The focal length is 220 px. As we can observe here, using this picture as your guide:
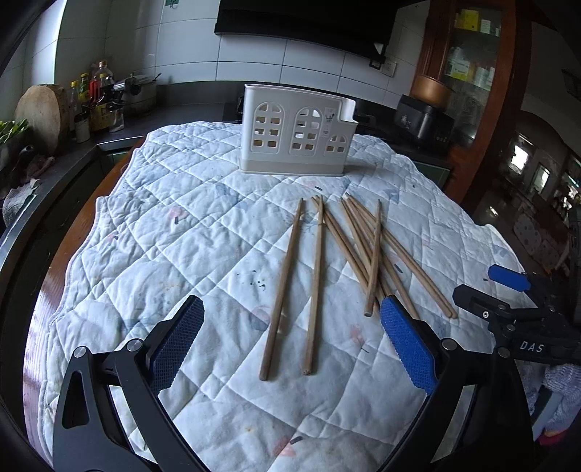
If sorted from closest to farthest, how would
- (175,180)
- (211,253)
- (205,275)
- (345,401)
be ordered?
1. (345,401)
2. (205,275)
3. (211,253)
4. (175,180)

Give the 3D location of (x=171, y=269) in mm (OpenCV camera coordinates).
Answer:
(-119, 34, 193)

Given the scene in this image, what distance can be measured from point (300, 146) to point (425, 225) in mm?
246

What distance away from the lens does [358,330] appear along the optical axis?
0.584 ft

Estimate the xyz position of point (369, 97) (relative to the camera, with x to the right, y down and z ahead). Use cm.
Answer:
(46.0, -82.3, 110.3)

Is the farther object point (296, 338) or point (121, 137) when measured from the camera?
point (121, 137)

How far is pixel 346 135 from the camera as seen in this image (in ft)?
1.15

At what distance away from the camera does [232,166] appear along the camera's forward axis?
0.36 m

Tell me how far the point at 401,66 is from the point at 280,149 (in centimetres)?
129.9

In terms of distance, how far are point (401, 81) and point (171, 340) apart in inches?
62.23

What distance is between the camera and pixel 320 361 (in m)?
0.15

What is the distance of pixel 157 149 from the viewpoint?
379mm

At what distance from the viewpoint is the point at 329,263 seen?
0.768 feet

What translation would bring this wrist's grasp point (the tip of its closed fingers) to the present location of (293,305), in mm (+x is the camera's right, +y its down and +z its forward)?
(1, 27, 60)

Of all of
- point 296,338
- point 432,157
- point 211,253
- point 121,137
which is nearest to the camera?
point 296,338

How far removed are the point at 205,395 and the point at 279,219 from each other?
0.21 meters

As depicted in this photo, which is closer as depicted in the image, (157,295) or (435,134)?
(157,295)

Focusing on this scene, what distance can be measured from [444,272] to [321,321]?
0.648ft

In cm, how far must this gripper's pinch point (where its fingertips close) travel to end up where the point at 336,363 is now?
7.8

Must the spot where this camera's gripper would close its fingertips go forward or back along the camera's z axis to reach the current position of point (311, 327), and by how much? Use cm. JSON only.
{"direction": "forward", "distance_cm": 4.0}

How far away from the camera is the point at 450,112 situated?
92.3cm

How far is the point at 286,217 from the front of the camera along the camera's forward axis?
0.918 ft

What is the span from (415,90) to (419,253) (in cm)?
104.7

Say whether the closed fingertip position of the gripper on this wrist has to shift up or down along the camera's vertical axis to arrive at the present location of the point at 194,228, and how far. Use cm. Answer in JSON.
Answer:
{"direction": "up", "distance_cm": 4.2}

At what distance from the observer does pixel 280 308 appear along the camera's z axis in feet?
0.58

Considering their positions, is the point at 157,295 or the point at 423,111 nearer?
the point at 157,295
